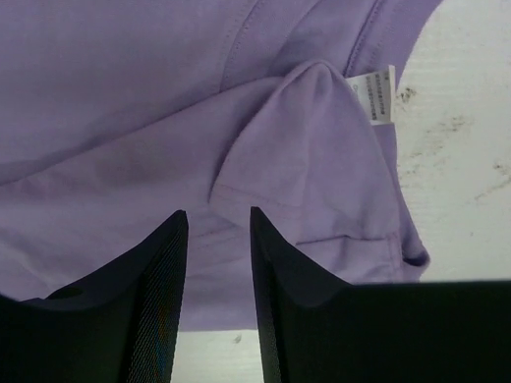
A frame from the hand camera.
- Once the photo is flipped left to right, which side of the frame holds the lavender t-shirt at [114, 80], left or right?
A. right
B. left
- A
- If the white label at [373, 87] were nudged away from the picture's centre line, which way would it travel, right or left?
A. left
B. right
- B
